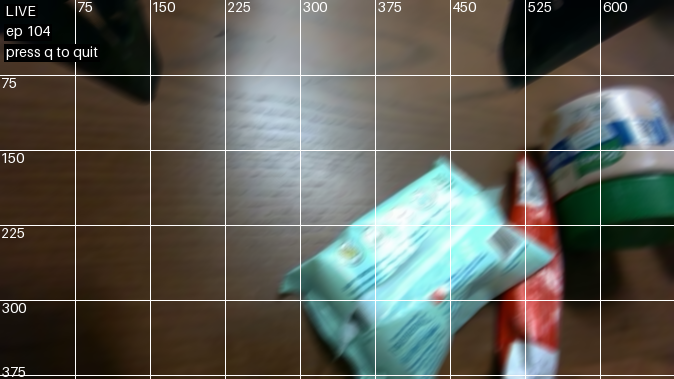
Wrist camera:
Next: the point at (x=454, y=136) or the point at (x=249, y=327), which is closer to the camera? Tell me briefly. The point at (x=249, y=327).
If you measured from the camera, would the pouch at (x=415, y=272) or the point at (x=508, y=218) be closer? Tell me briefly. The pouch at (x=415, y=272) is in front.
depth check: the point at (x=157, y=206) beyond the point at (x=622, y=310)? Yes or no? no
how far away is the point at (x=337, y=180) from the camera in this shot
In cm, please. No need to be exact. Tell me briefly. I'd estimate 20 centimeters.
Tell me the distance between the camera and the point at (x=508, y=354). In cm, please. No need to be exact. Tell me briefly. 17 centimeters from the camera.
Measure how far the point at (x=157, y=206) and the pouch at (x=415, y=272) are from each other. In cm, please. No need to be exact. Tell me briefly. My estimate is 13 centimeters.
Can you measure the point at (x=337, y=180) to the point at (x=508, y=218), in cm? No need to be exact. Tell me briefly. Straight line: 11 centimeters.
